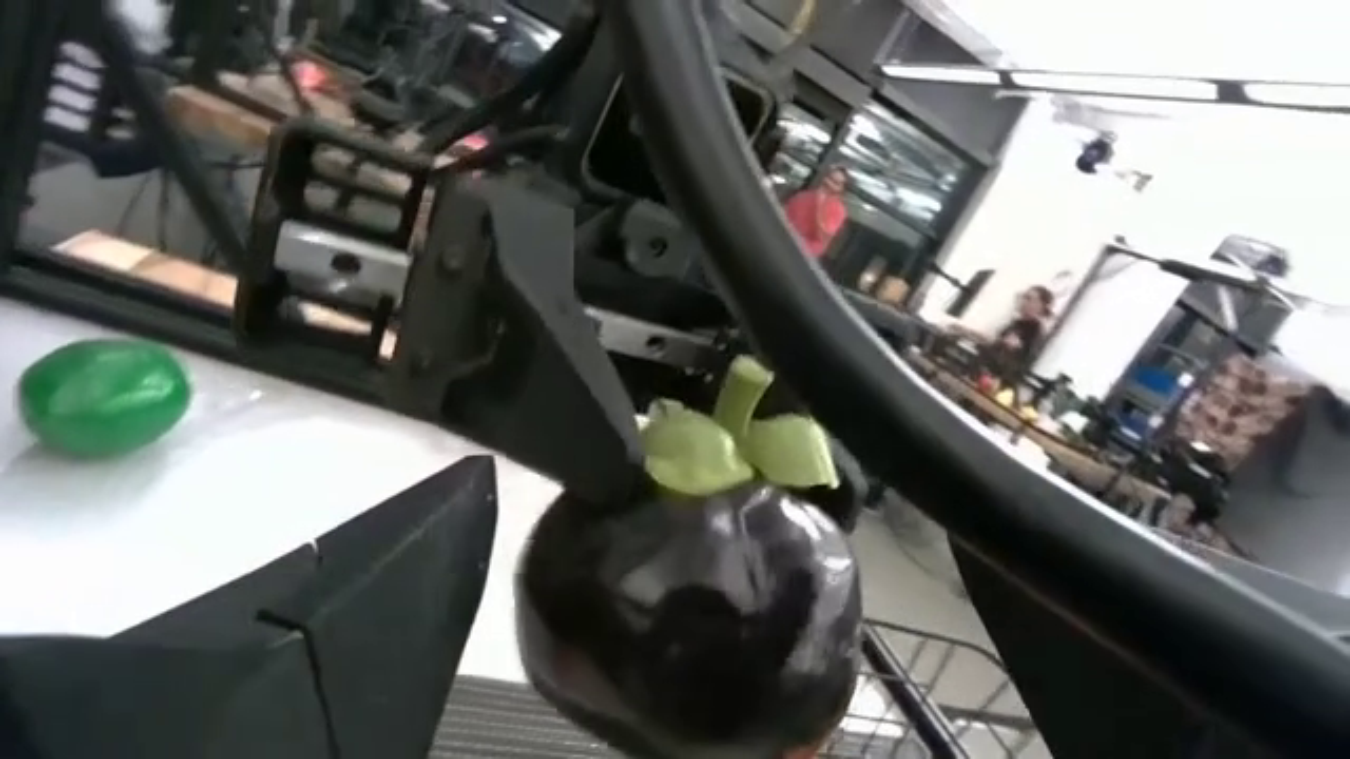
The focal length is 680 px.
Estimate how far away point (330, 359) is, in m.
0.174
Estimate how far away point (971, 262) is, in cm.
457.6
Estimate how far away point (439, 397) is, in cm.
15.5
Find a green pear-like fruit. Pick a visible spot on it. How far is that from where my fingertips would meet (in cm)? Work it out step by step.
Where the fingertips would meet: at (731, 488), depth ~ 10.9 cm
Green pear-like fruit: at (106, 391), depth ~ 37.8 cm
Forward = object depth - fingertip depth = 37.8 - 10.9 = 26.9 cm
Right of the fingertips ~ -32.5 cm
Down from the fingertips ~ -0.8 cm
Total distance = sqrt(forward**2 + right**2 + down**2) = sqrt(26.9**2 + (-32.5)**2 + (-0.8)**2) = 42.2 cm
